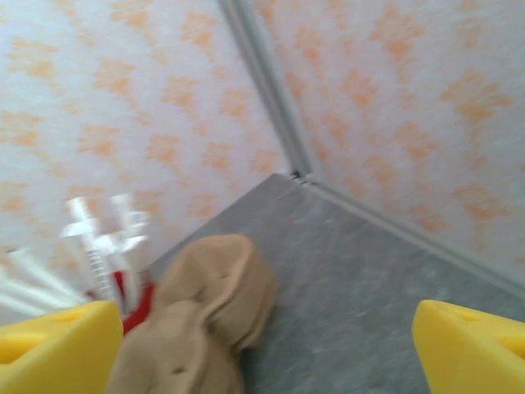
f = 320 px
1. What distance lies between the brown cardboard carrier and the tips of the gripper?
roughly 200 mm
